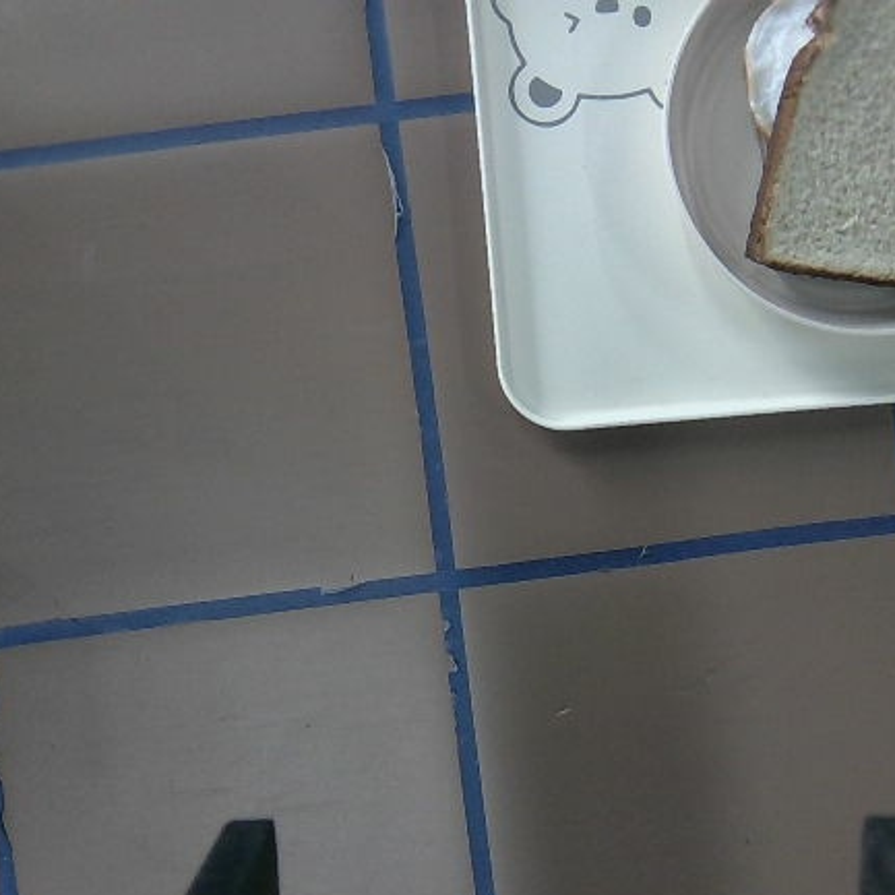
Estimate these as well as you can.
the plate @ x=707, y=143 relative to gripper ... 9.8 cm right, 20.1 cm up, 34.1 cm forward.
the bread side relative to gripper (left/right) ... Right.
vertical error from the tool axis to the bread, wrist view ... 19.2 cm up.
